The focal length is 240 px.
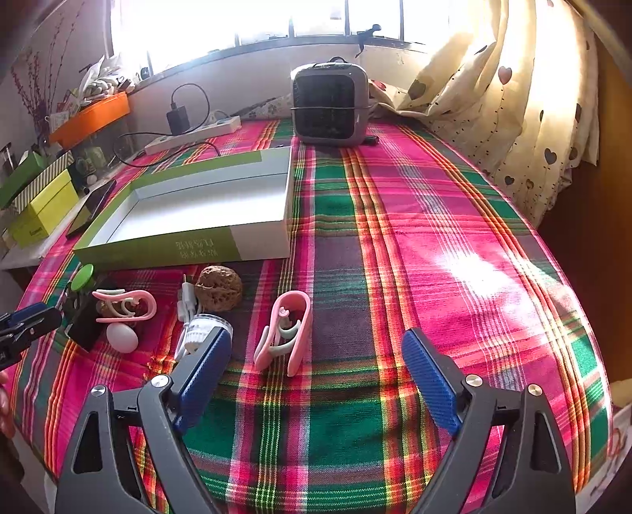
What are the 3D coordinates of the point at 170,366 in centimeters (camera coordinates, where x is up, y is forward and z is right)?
(-6.3, 12.3, -9.0)

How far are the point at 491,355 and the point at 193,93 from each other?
773 millimetres

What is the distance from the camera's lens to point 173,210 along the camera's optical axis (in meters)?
0.248

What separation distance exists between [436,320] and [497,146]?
0.644 m

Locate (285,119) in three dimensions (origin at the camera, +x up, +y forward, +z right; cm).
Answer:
(34.2, 49.9, -6.7)

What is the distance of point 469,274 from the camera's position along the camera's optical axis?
161 millimetres

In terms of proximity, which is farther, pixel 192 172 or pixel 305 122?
pixel 305 122

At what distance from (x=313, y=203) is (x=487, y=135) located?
623 mm

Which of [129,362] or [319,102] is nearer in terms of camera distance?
[129,362]

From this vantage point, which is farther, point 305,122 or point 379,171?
point 305,122

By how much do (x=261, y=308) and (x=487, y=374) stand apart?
5.94 inches

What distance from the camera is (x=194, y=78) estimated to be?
44.7 centimetres

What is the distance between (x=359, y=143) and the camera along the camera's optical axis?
0.322 meters

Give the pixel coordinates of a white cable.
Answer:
(186, 304)

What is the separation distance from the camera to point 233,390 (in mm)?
116

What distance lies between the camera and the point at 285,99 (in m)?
0.468

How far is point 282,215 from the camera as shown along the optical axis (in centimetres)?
16.0

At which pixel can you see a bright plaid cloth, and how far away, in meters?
[395, 206], 0.224 meters

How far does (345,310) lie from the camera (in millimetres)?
150
